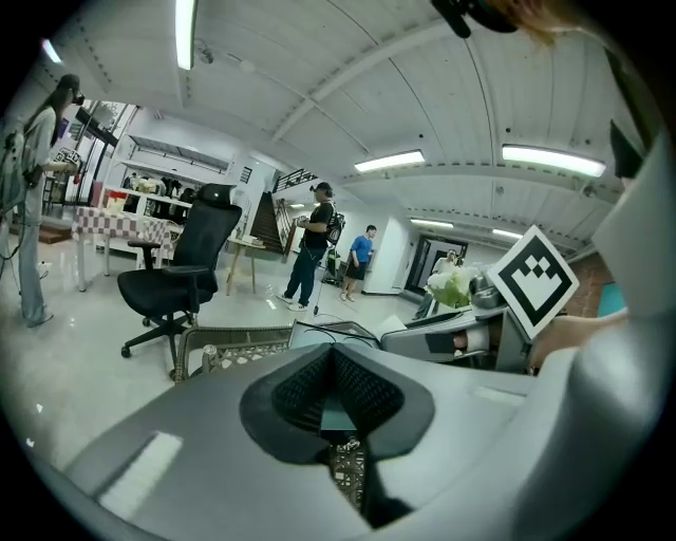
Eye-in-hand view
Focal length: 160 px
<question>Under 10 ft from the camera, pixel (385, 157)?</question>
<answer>yes</answer>
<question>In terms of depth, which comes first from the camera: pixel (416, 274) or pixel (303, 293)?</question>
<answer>pixel (303, 293)</answer>
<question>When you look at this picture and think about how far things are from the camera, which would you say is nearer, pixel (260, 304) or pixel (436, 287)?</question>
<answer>pixel (436, 287)</answer>
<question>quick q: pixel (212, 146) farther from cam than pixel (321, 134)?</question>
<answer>yes</answer>
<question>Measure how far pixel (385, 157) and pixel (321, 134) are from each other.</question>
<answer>roughly 4.3 ft</answer>
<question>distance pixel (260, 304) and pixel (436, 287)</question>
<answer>roughly 6.6 ft</answer>
